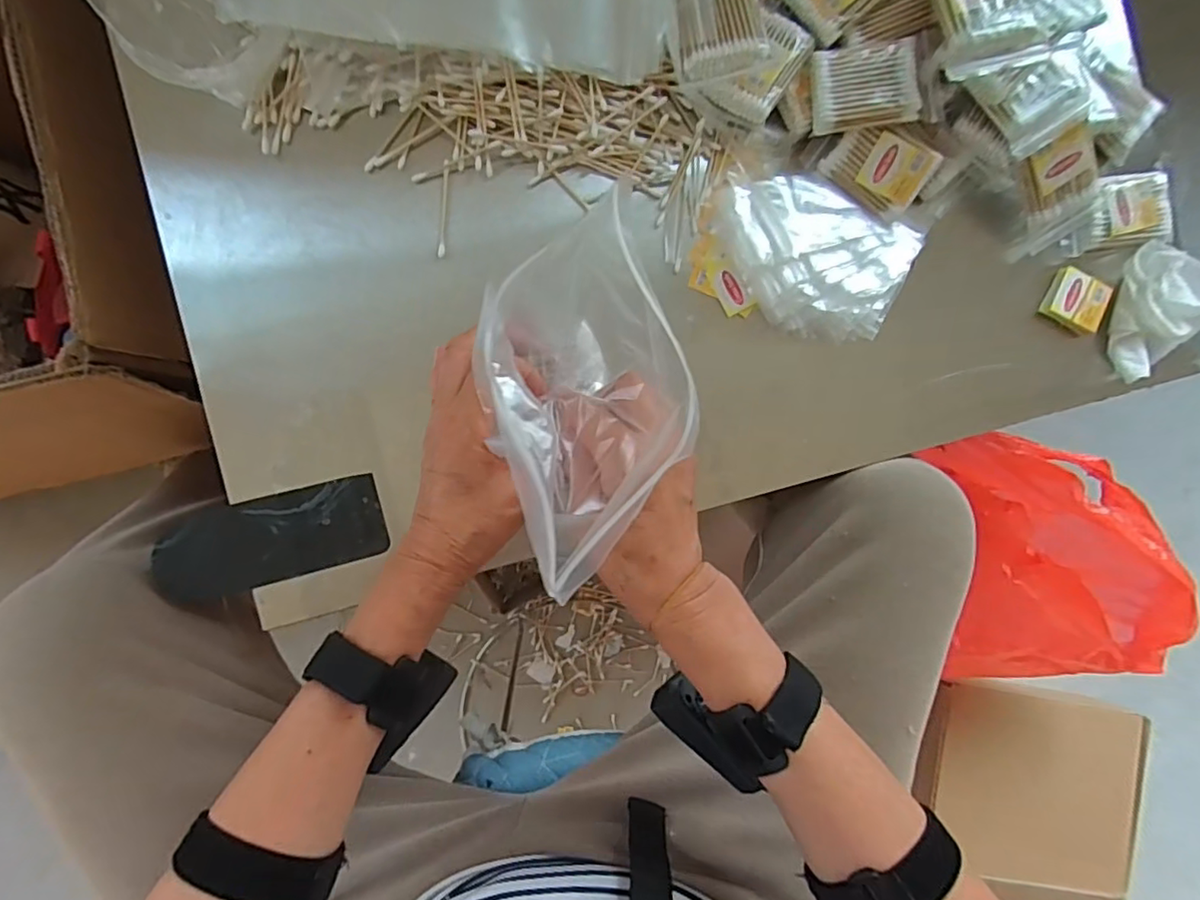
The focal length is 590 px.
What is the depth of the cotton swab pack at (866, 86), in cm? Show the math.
Endpoints: (811, 94), (919, 78)
Actual size ~ 8.0 cm
Size in the image = sqrt((919 - 811)**2 + (94 - 78)**2) = 109 px
Depth = focal length * actual size / size in the image = 590 * 8.0 / 109 = 43.3 cm
